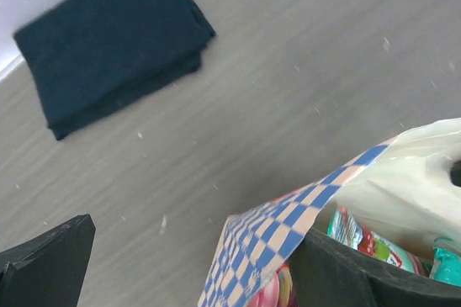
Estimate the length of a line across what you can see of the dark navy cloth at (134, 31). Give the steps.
Real size ≈ 23.9 cm
Opposite edges: (35, 82), (193, 1)
Size in the image = sqrt((193 - 35)^2 + (82 - 1)^2) = 178 px
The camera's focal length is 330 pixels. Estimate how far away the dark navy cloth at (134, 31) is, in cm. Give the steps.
Distance from the camera = focal length * real size / size in the image = 330 * 23.9 / 178 = 44.3 cm
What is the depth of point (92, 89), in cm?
42.9
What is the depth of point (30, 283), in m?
0.092
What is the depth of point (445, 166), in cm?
17.3
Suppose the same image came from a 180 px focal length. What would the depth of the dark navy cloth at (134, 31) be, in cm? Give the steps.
Distance from the camera = focal length * real size / size in the image = 180 * 23.9 / 178 = 24.2 cm
